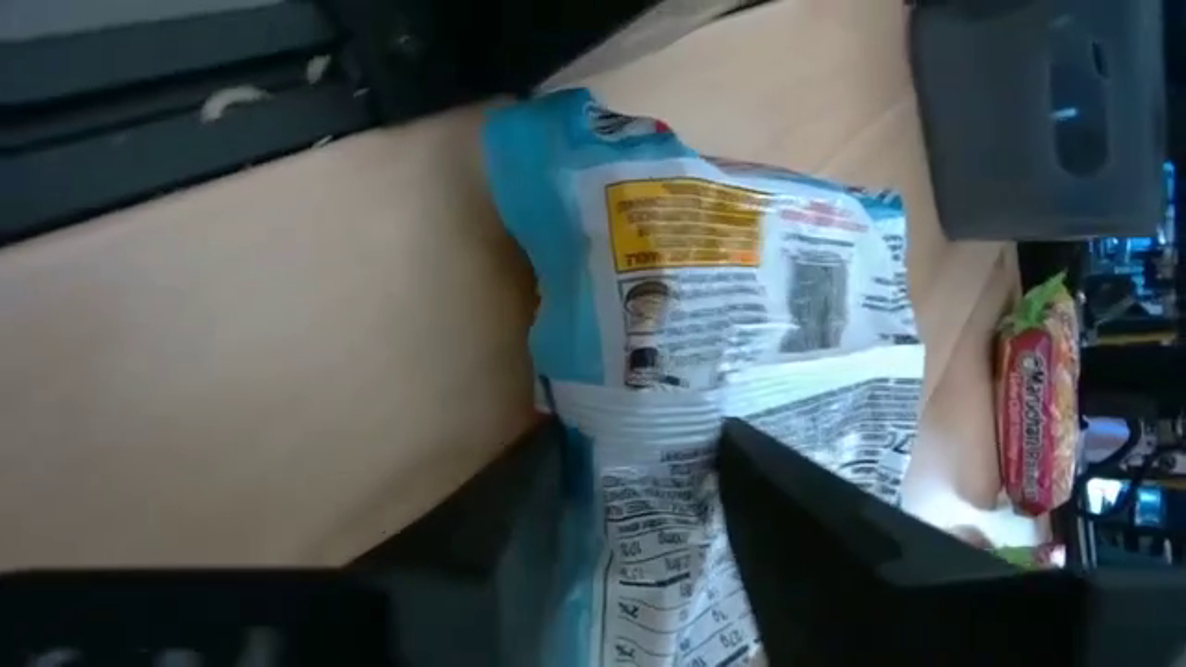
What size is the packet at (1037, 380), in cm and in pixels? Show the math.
Actual size ≈ 15.2 cm
Edge pixels: (1036, 286), (1040, 514)
Size in the image = √((1040 − 1036)² + (514 − 286)²) = 228 px
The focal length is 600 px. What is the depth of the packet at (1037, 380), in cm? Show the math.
Depth = focal length × actual size / size in the image = 600 × 15.2 / 228 = 40.0 cm
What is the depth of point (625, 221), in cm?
9.1
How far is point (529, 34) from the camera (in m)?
0.103
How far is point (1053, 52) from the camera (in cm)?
25.3
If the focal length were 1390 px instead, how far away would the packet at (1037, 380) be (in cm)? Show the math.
Depth = focal length × actual size / size in the image = 1390 × 15.2 / 228 = 92.7 cm
